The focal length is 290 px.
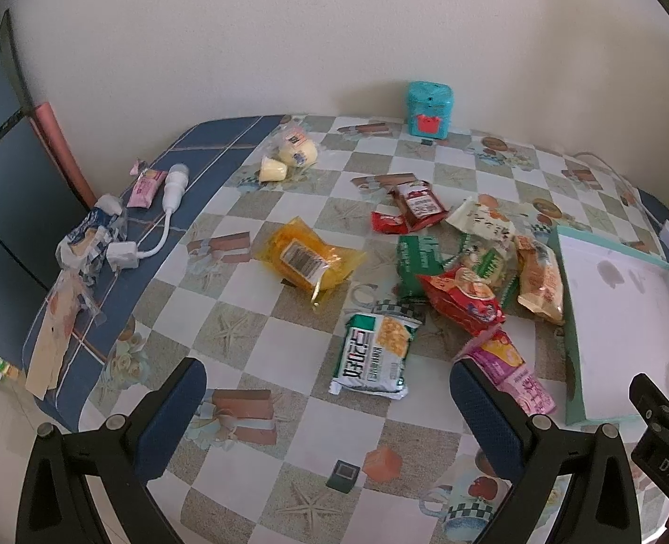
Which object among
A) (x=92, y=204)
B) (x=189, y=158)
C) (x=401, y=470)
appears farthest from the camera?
(x=92, y=204)

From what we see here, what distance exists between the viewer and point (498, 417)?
6.8cm

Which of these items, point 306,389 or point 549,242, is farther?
point 549,242

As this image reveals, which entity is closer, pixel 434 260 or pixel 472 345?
pixel 472 345

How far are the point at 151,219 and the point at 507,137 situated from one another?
662 millimetres

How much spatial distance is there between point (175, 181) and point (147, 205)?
68mm

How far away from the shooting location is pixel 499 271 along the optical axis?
25.7cm

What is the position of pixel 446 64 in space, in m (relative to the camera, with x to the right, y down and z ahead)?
(0.203, -0.374, 0.393)

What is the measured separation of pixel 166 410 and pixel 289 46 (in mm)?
622

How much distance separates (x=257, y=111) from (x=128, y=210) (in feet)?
1.203

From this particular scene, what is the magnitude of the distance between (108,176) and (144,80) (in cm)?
61.6

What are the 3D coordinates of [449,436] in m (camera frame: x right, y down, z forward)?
(0.094, 0.132, 0.193)

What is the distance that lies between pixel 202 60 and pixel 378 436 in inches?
30.57

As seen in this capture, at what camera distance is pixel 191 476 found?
0.183 meters

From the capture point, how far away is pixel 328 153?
449mm

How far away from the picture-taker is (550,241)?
28.6 cm

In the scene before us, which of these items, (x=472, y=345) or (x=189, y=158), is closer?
(x=472, y=345)

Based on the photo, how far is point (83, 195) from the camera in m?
1.001

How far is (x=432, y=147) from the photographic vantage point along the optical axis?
1.442ft

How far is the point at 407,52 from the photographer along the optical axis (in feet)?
1.310

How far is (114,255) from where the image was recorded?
0.310 meters

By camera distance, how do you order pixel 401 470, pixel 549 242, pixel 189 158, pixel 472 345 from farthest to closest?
pixel 189 158 → pixel 549 242 → pixel 472 345 → pixel 401 470

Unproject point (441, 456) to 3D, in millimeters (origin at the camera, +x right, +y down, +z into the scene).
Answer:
(86, 146, 184)
